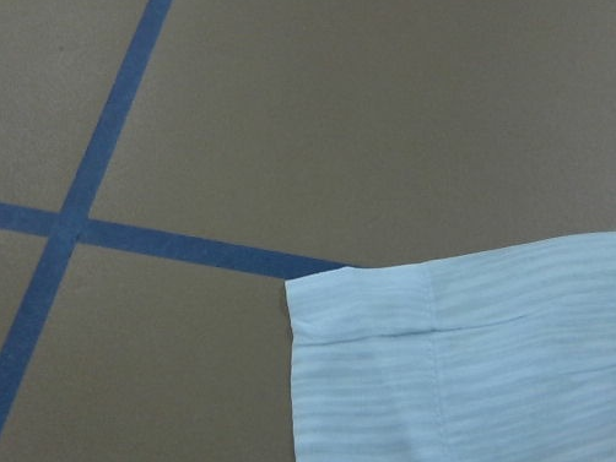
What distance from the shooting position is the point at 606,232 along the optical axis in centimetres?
21.1

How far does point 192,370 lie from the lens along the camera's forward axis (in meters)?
0.187

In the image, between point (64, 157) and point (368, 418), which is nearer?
point (368, 418)

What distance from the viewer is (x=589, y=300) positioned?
196mm

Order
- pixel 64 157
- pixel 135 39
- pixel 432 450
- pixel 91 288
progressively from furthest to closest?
pixel 135 39, pixel 64 157, pixel 91 288, pixel 432 450

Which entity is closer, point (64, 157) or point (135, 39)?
point (64, 157)

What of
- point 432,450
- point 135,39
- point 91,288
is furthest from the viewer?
point 135,39

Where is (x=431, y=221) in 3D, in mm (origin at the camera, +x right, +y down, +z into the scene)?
(46, -4, 212)

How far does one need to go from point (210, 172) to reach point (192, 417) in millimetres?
90

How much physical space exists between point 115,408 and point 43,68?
144 millimetres

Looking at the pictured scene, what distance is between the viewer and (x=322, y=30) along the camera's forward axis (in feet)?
0.829

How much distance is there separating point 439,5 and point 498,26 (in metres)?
0.028

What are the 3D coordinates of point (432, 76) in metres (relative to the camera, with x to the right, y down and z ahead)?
(0.053, -0.066, 0.243)

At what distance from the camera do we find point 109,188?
21.5 centimetres

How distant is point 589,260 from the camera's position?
204 millimetres

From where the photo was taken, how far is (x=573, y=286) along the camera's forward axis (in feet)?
0.651

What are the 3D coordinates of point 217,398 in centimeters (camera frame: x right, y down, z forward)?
(-2.9, 5.4, 18.3)

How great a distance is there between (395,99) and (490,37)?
0.190 ft

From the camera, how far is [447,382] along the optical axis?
183 millimetres

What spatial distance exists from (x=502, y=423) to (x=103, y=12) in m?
0.229

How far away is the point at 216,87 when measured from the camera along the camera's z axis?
23.7 centimetres

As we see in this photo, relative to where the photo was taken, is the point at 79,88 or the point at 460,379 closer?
the point at 460,379
